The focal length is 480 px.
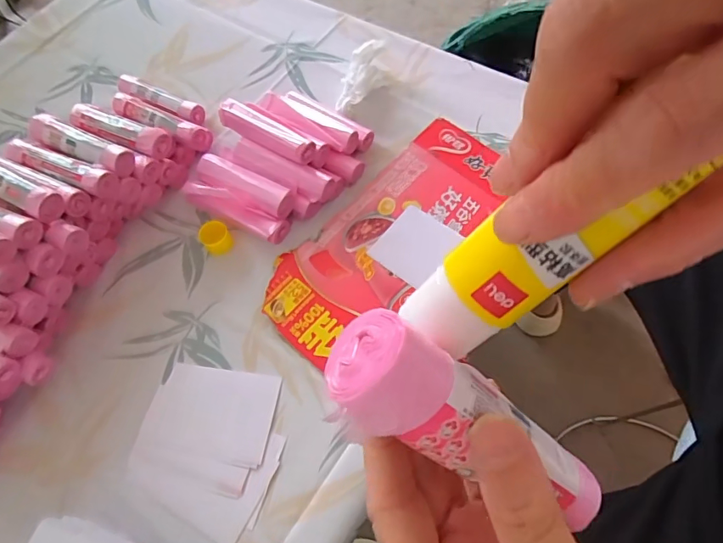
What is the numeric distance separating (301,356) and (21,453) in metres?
0.270

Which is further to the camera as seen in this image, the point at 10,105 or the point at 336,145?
the point at 10,105

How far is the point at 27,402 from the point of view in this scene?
0.459 metres

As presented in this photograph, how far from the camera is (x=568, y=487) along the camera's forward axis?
0.172 m

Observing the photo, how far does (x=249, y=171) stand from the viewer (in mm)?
525

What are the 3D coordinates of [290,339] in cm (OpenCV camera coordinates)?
(-7.0, 6.8, 47.5)

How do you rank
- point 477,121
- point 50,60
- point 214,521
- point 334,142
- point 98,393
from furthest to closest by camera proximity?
1. point 50,60
2. point 477,121
3. point 334,142
4. point 98,393
5. point 214,521

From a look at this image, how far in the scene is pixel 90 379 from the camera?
468 millimetres

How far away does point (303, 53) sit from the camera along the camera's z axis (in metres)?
0.645

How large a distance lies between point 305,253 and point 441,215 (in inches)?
6.14

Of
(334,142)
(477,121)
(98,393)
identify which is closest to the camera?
(98,393)

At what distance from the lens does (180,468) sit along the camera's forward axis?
0.428 metres

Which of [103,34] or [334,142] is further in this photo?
[103,34]

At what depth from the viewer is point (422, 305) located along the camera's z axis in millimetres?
166

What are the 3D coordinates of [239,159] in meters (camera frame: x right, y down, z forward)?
(-0.135, -0.125, 0.533)

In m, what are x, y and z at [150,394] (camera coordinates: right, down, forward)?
(-0.204, 0.119, 0.462)

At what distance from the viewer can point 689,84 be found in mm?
88

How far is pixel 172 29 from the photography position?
0.673 meters

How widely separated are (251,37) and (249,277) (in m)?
0.365

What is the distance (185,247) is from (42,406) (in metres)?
0.203

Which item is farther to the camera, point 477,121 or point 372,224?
point 477,121

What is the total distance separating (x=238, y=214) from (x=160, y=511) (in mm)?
290

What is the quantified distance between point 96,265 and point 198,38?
1.171 feet
